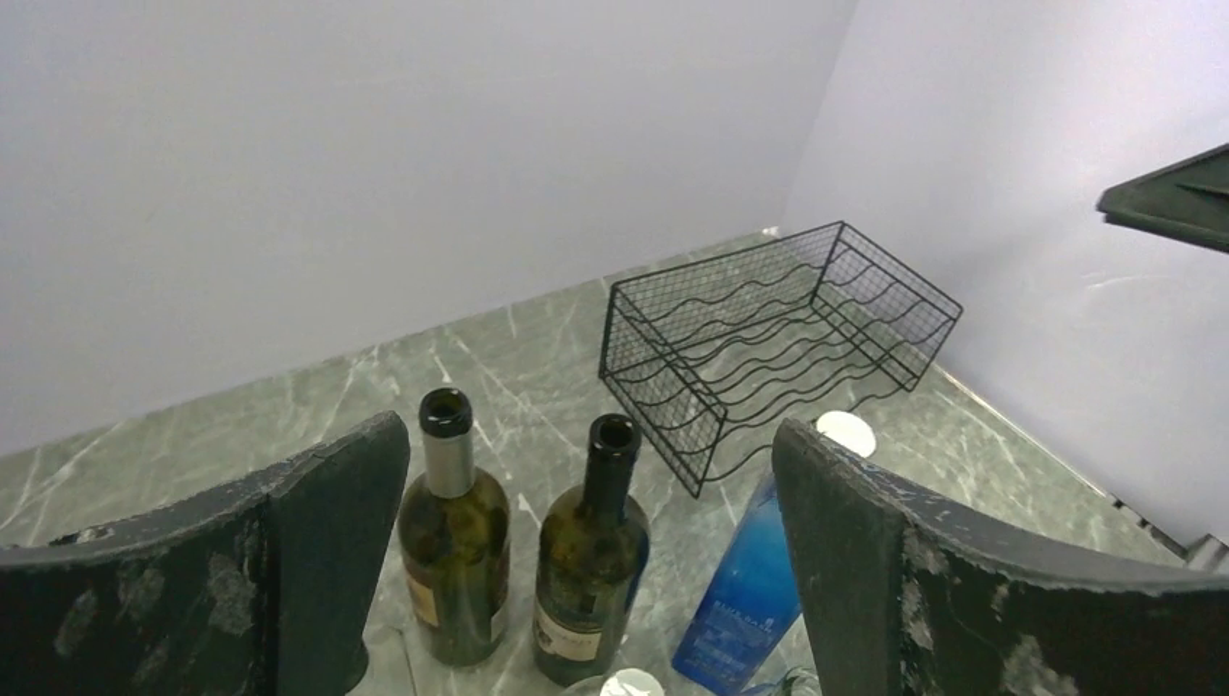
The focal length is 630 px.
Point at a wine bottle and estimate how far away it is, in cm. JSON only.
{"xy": [594, 525], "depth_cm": 38.1}
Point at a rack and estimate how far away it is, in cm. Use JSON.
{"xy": [792, 322], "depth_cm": 90.5}
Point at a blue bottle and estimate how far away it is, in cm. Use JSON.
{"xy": [748, 609], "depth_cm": 41.8}
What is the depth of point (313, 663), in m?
0.103
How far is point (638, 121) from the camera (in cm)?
78.7
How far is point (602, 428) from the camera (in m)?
0.342
